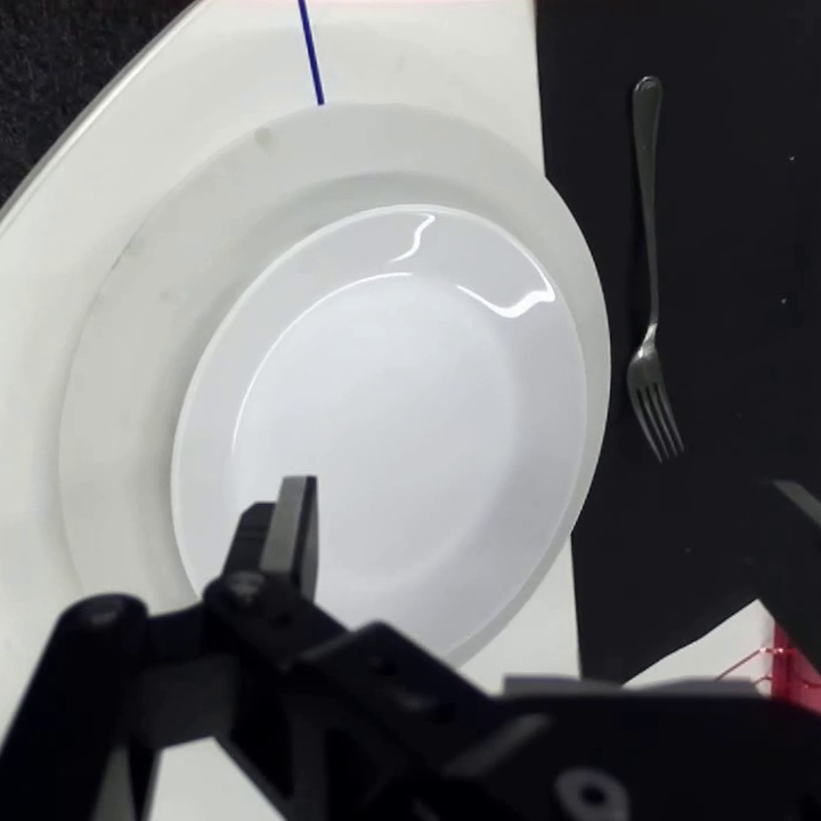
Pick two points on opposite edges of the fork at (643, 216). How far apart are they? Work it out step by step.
Real size ≈ 18.8 cm
Edges: (635, 84), (658, 458)
Size in the image = √((658 − 635)² + (458 − 84)²) = 375 px
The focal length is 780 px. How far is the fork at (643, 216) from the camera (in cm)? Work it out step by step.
Distance from the camera = focal length × real size / size in the image = 780 × 18.8 / 375 = 39.1 cm
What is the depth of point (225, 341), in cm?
25.9
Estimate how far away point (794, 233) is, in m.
0.443
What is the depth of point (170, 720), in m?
0.110
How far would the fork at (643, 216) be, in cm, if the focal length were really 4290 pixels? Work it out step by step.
Distance from the camera = focal length × real size / size in the image = 4290 × 18.8 / 375 = 215.1 cm
